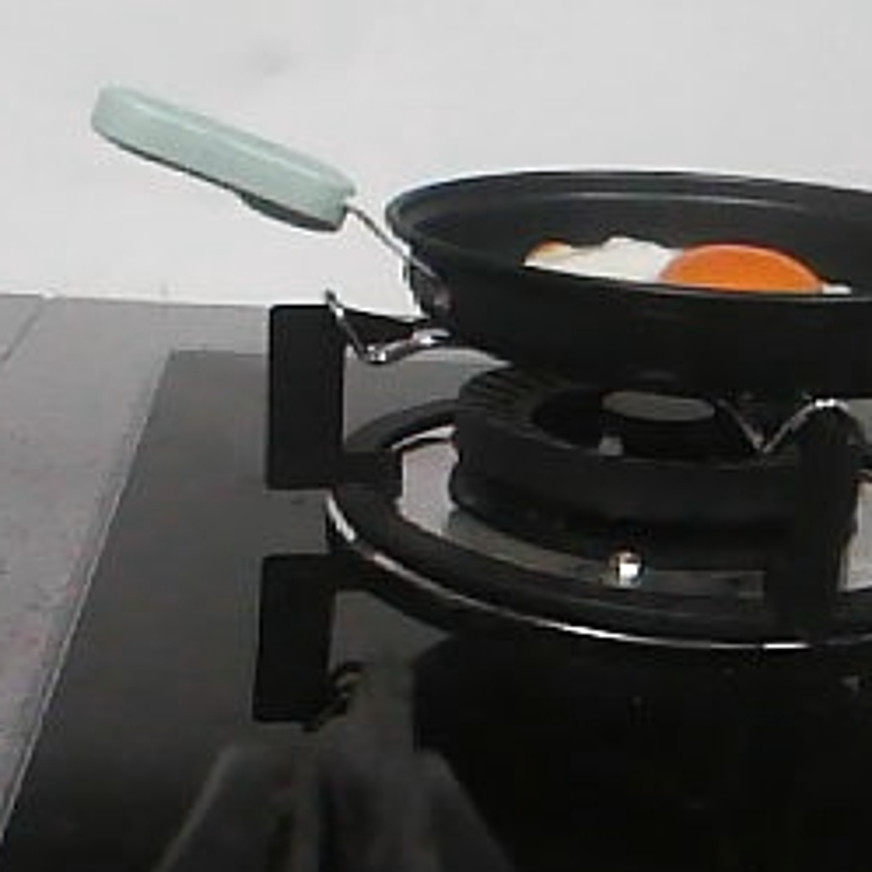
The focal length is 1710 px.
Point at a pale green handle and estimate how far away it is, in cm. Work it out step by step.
Pixel: (229, 155)
Opposite edges: (96, 109), (360, 215)
Size in the image = sqrt((360 - 96)^2 + (215 - 109)^2) = 284 px
Actual size: about 6.7 cm
Distance = focal length * actual size / size in the image = 1710 * 6.7 / 284 = 40.3 cm
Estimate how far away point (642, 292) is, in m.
0.372
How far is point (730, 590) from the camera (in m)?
0.410
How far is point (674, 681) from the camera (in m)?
0.388
